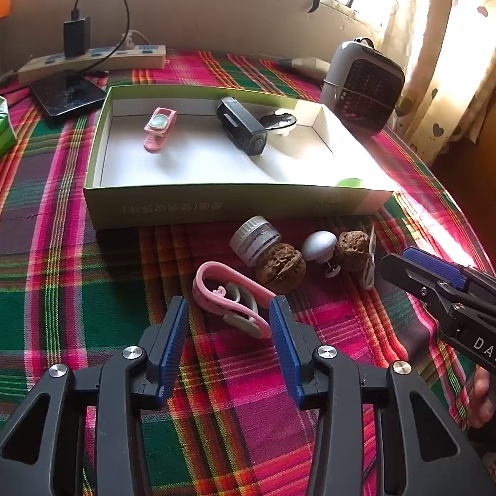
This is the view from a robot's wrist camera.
Question: I'm about to grab the white-capped little bottle. How wide is it?
Answer: Around 1.0 inches across.

Question: Hey, which is nearer the camera, the shallow green-and-white cardboard box or the black rectangular gadget?
Answer: The shallow green-and-white cardboard box sits closer.

Question: From the camera, how far is the plaid tablecloth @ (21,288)?
Answer: Its depth is about 4.5 inches.

Question: Please tell me the depth of the white-capped little bottle as seen from the camera.
Answer: It's roughly 5.6 inches from the lens.

Question: Let me know the depth of the pink clip-on lens.
Answer: That's 7.3 inches.

